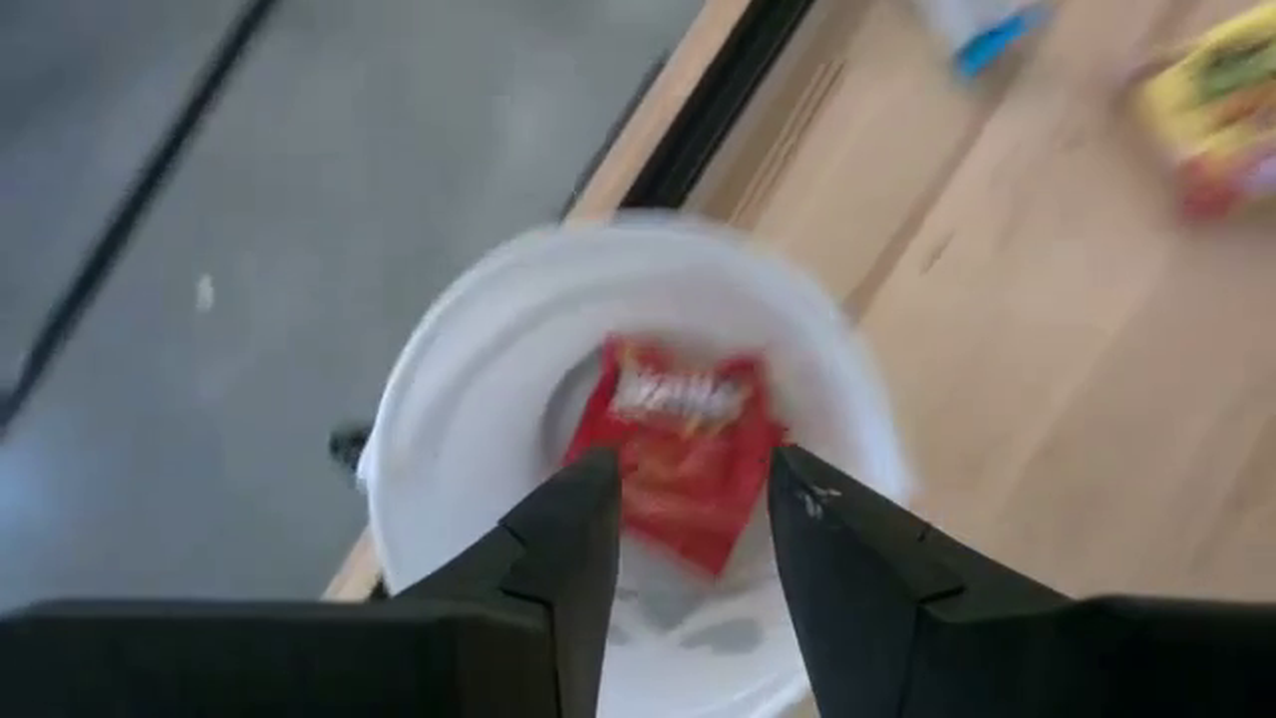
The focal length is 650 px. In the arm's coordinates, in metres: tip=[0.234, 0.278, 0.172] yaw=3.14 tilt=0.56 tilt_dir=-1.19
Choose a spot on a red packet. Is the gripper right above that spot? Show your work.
Red packet: at (692, 431)
Where the gripper would land: (762, 473)
Error right in the picture ≈ -0.023 m
Error up in the picture ≈ 0.016 m
Picture right, in the arm's axes = (cos(yaw), sin(yaw)) = (cos(3.14), sin(3.14)) = (-1.000, 0.002)
Picture up, in the arm's axes = (-sin(yaw), cos(yaw)) = (-0.002, -1.000)
Move = error right × picture right + error up × picture up = -0.023 × (-1.000, 0.002) + 0.016 × (-0.002, -1.000) = (0.023, -0.016) m
Target = tip + move = (0.234, 0.278) + (0.023, -0.016) = (0.257, 0.262) m
Distance to move = √(0.023² + (-0.016)²) = 0.028 m
Lined up (within 0.02 m)? 0.028 ≥ 0.02, so no
